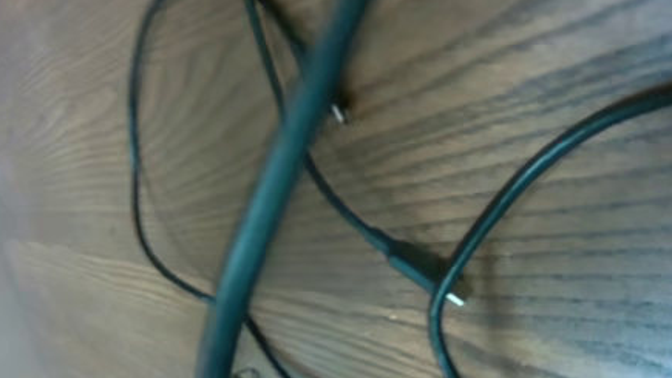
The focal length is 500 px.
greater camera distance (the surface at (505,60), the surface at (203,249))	the surface at (203,249)
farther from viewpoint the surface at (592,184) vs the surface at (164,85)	the surface at (164,85)
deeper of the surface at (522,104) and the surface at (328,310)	the surface at (328,310)
